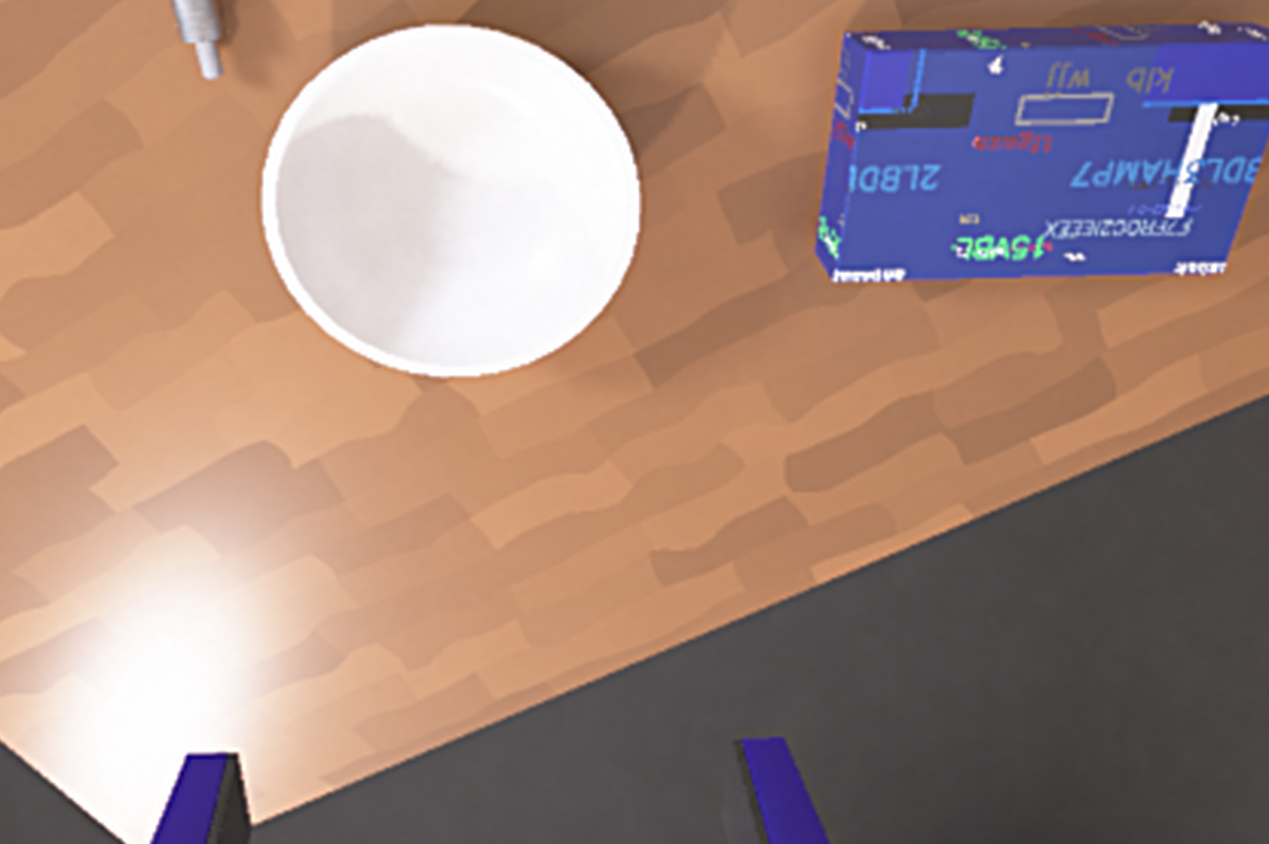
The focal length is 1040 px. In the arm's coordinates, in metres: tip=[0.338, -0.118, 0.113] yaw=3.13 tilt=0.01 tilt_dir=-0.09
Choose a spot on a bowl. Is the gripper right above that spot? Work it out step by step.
Bowl: at (451, 200)
Going straight down, the gripper lands at: (488, 176)
Error right in the picture ≈ -0.011 m
Error up in the picture ≈ -0.007 m
Picture right, in the arm's axes = (cos(yaw), sin(yaw)) = (cos(3.13), sin(3.13)) = (-1.000, 0.012)
Picture up, in the arm's axes = (-sin(yaw), cos(yaw)) = (-0.012, -1.000)
Move = error right × picture right + error up × picture up = -0.011 × (-1.000, 0.012) + (-0.007) × (-0.012, -1.000) = (0.011, 0.007) m
Goal = tip + move = (0.338, -0.118) + (0.011, 0.007) = (0.349, -0.111) m
Length of the move = √(0.011² + 0.007²) = 0.013 m
Lined up (within 0.02 m)? 0.013 < 0.02, so yes
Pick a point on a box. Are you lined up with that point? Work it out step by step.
Box: at (1047, 151)
Going straight down, the gripper lands at: (488, 176)
Error right in the picture ≈ 0.149 m
Error up in the picture ≈ 0.013 m
Picture right, in the arm's axes = (cos(yaw), sin(yaw)) = (cos(3.13), sin(3.13)) = (-1.000, 0.012)
Picture up, in the arm's axes = (-sin(yaw), cos(yaw)) = (-0.012, -1.000)
Move = error right × picture right + error up × picture up = 0.149 × (-1.000, 0.012) + 0.013 × (-0.012, -1.000) = (-0.149, -0.011) m
Goal = tip + move = (0.338, -0.118) + (-0.149, -0.011) = (0.189, -0.129) m
Length of the move = √((-0.149)² + (-0.011)²) = 0.149 m
Lined up (within 0.02 m)? 0.149 ≥ 0.02, so no
